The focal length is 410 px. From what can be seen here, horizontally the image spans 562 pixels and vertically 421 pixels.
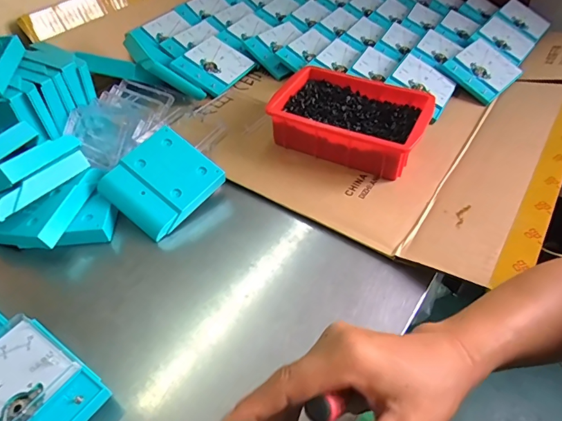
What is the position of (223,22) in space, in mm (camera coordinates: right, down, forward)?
(-109, -359, 780)

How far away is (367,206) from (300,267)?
0.383 ft

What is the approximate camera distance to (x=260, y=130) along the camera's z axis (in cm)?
58.7

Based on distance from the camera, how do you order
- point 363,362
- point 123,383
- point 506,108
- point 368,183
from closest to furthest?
point 363,362
point 123,383
point 368,183
point 506,108

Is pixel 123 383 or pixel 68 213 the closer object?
pixel 123 383

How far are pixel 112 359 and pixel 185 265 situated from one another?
0.384 ft

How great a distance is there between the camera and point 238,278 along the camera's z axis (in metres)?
0.44

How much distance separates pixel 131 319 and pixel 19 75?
0.36 m

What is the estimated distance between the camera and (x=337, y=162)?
0.55m

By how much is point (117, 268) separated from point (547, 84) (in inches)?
27.10

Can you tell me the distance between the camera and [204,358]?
0.38m

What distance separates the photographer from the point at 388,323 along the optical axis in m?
0.40

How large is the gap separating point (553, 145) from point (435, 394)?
444mm

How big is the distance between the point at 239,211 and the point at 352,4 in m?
0.54

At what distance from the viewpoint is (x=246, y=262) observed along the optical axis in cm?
45.2

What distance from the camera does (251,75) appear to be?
70.5 centimetres

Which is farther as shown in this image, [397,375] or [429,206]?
[429,206]

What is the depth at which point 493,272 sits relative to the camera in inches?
15.58

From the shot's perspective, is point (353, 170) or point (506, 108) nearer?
point (353, 170)

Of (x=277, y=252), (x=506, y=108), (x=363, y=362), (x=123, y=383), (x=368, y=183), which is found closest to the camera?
(x=363, y=362)

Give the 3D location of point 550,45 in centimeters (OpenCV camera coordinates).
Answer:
(51.2, -31.3, 75.3)

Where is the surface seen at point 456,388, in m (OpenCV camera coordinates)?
(0.100, 0.101, 0.227)

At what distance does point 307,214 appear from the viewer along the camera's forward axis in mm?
488
